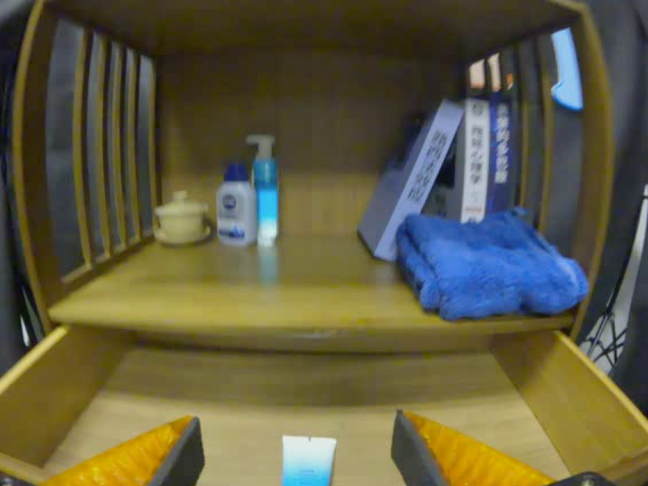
- In this image, which is closer: the folded blue towel @ x=489, y=267 or the small lidded cup @ x=181, y=217?
- The folded blue towel
- In this image, which is closer: the wooden drawer @ x=592, y=401 or pixel x=594, y=260?
- The wooden drawer @ x=592, y=401
- In this image, which is closer: the blue-and-white tube @ x=308, y=473 or pixel x=624, y=272?
- The blue-and-white tube @ x=308, y=473
- In this image, which is closer: pixel x=360, y=436 or pixel x=311, y=18?
- Pixel x=360, y=436
- In this image, which is closer: pixel x=34, y=279 or pixel x=252, y=132?
- Pixel x=34, y=279
